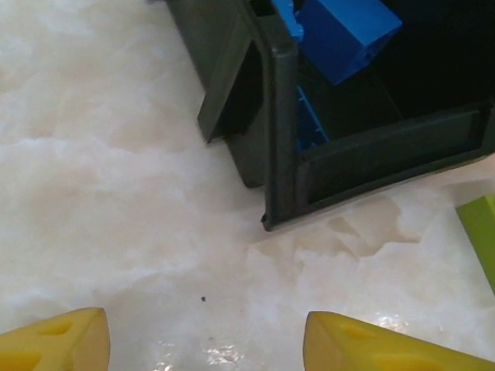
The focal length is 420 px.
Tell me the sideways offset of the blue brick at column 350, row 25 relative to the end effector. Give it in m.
Right 0.067 m
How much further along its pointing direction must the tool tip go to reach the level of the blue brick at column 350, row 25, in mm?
140 mm
